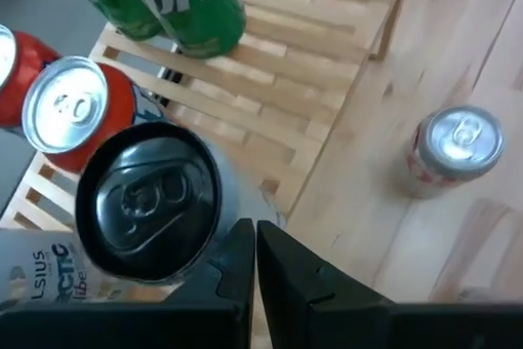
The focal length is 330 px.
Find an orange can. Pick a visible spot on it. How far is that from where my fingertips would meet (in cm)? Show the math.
Where the fingertips would meet: at (255, 233), depth ~ 11.0 cm
Orange can: at (85, 101), depth ~ 16.8 cm
Ahead = object depth - fingertip depth = 16.8 - 11.0 = 5.8 cm
Right of the fingertips ~ -8.0 cm
Down from the fingertips ~ -5.7 cm
Distance = sqrt(ahead**2 + right**2 + down**2) = sqrt(5.8**2 + (-8.0)**2 + (-5.7)**2) = 11.4 cm
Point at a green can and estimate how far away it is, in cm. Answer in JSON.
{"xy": [199, 12], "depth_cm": 23.0}
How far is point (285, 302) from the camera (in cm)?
7.1
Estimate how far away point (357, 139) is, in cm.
40.5
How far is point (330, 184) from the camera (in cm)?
40.4
